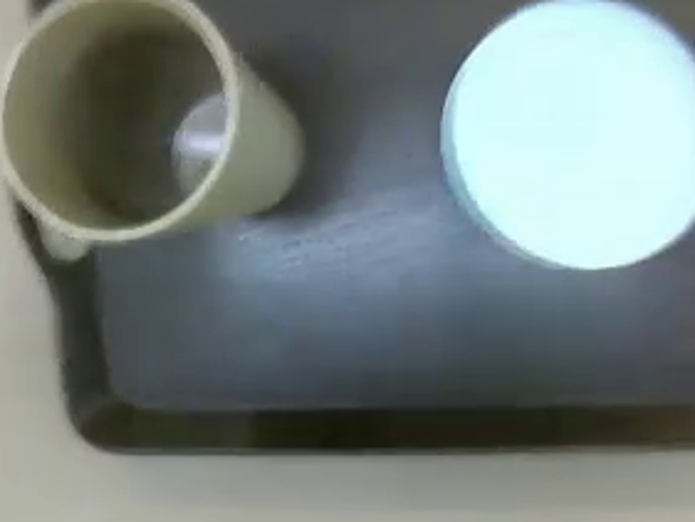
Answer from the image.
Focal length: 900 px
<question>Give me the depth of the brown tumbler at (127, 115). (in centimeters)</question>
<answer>Estimated at 40.0 cm.</answer>
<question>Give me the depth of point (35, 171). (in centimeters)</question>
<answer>Estimated at 30.6 cm.</answer>
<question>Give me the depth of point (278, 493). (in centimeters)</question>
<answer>Estimated at 45.6 cm.</answer>
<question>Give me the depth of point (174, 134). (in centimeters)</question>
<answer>Estimated at 45.0 cm.</answer>
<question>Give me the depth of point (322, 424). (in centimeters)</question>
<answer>Estimated at 44.1 cm.</answer>
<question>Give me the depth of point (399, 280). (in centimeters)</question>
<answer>Estimated at 44.2 cm.</answer>
